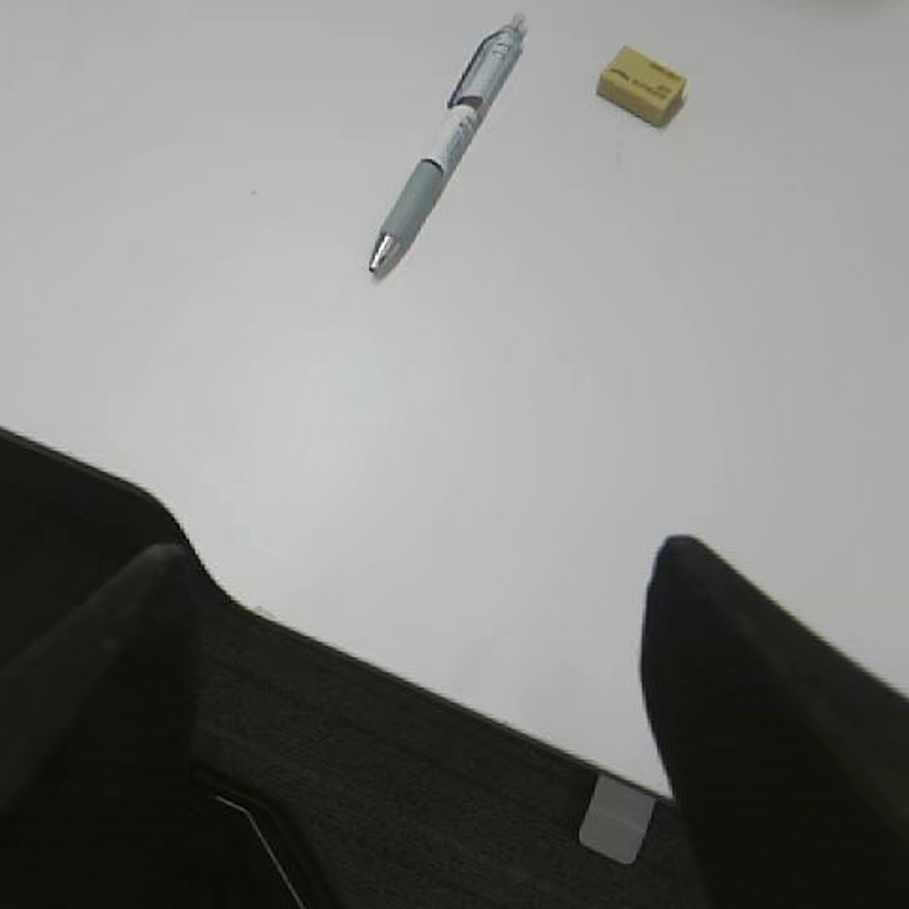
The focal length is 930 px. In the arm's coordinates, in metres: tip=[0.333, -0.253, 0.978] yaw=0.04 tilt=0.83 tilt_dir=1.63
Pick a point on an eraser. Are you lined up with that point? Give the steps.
Eraser: pixel (635, 84)
Where the gripper would land if it went straight down: (433, 793)
Error right in the image ≈ 0.091 m
Error up in the image ≈ 0.262 m
Image right, in the arm's axes = (cos(yaw), sin(yaw)) = (cos(0.04), sin(0.04)) = (0.999, 0.040)
Image up, in the arm's axes = (-sin(yaw), cos(yaw)) = (-0.040, 0.999)
Move = error right × image right + error up × image up = 0.091 × (0.999, 0.040) + 0.262 × (-0.040, 0.999) = (0.080, 0.265) m
New position = tip + move = (0.333, -0.253) + (0.080, 0.265) = (0.413, 0.012) m
Distance to move = √(0.080² + 0.265²) = 0.277 m
Lined up (within 0.02 m)? 0.277 ≥ 0.02, so no
